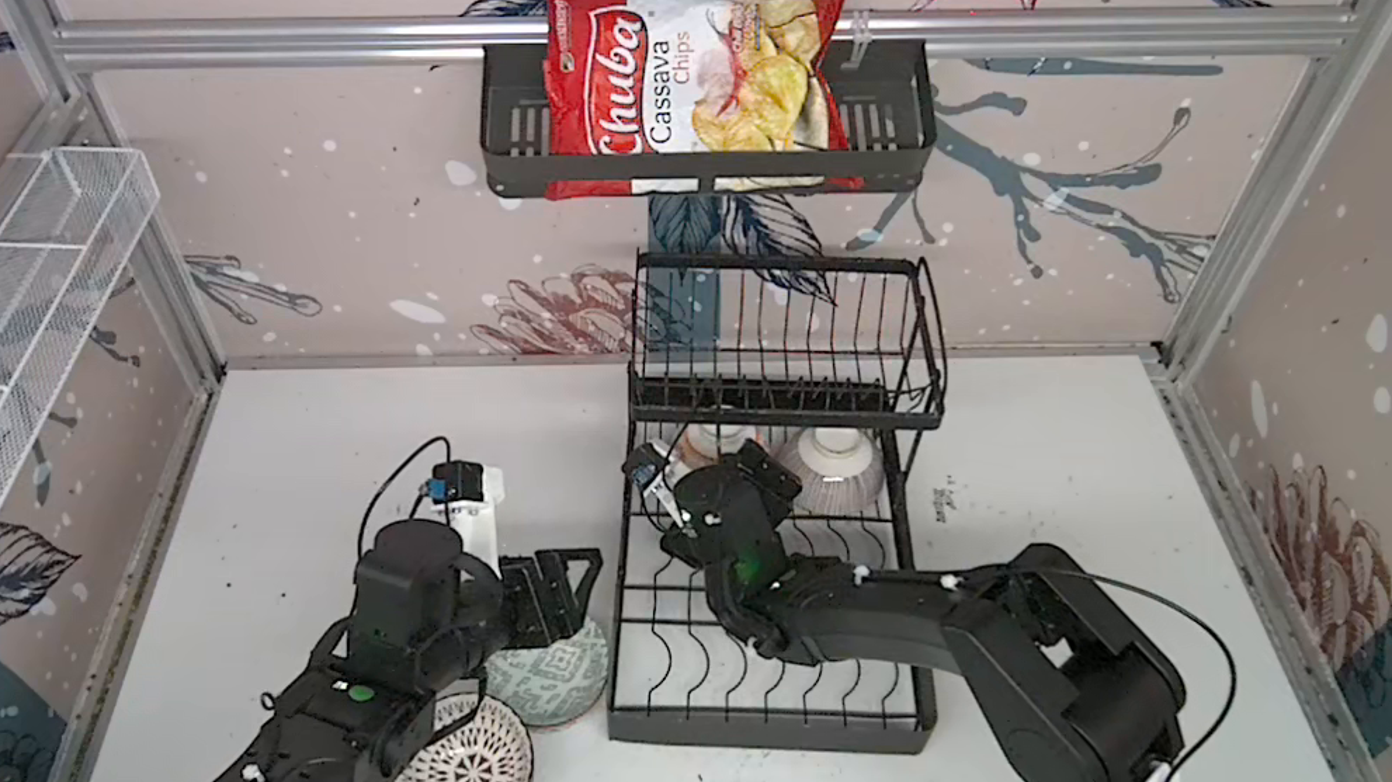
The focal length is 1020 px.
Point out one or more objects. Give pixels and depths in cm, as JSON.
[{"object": "red cassava chips bag", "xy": [625, 68], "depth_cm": 88.2}]
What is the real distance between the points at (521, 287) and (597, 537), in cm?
32.9
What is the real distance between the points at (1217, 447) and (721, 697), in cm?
69.7
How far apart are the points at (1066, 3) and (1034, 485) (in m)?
0.48
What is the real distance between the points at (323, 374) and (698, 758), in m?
0.66
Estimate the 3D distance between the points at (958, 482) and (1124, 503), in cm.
17.4
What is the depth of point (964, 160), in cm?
108.2
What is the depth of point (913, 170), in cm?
92.0
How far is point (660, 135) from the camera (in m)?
0.89
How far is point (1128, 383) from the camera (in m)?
1.22
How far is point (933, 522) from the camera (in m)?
1.08
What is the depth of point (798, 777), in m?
0.91
